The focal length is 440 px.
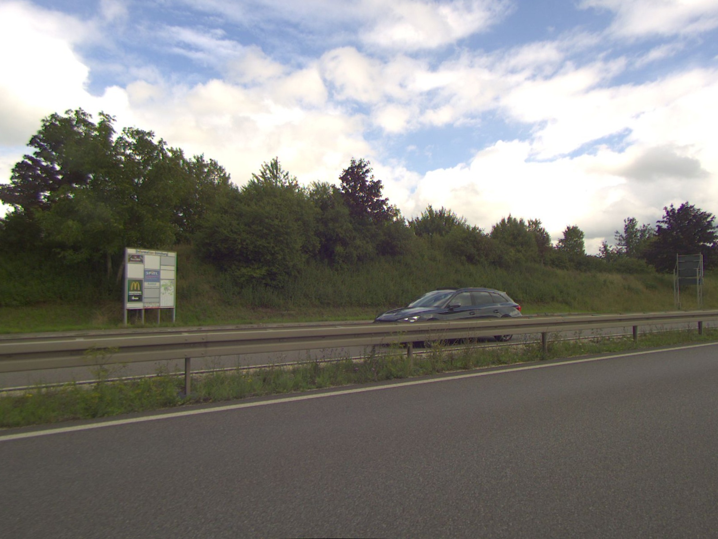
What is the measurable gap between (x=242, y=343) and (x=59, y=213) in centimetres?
1953

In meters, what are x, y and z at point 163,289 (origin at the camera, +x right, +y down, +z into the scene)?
(-9.30, 0.92, 20.50)

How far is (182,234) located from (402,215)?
74.8 feet

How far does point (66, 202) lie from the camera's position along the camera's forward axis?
19961mm

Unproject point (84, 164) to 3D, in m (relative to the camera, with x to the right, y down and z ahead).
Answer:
(-12.05, -4.43, 18.77)

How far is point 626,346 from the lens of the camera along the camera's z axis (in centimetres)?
1053

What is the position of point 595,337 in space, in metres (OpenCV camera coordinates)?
(6.65, 1.83, 12.80)

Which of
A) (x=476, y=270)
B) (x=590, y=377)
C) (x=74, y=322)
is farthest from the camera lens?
(x=476, y=270)

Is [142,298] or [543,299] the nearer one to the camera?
[142,298]

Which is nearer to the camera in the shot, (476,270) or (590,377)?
(590,377)

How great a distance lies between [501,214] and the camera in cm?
5505

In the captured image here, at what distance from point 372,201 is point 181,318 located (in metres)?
17.4

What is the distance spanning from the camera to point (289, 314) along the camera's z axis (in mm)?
24622

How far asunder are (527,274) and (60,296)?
1423 inches

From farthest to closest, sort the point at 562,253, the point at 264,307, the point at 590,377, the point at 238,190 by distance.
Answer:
1. the point at 562,253
2. the point at 238,190
3. the point at 264,307
4. the point at 590,377

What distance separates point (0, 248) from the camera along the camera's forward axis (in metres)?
20.7

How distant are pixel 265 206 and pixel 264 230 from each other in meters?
1.32

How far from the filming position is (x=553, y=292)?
4008 cm

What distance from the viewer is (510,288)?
123 feet

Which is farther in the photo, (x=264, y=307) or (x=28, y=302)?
(x=264, y=307)

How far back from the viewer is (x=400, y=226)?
37229mm

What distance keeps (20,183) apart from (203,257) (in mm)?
9981

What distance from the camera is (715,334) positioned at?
13.3 m
